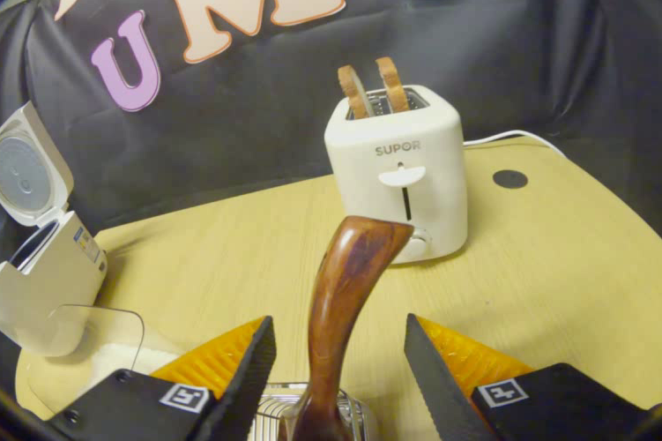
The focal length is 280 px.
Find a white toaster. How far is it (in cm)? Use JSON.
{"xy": [394, 151], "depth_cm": 22.0}
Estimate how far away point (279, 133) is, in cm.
58.8
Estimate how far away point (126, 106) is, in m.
0.543
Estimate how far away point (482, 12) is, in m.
0.372
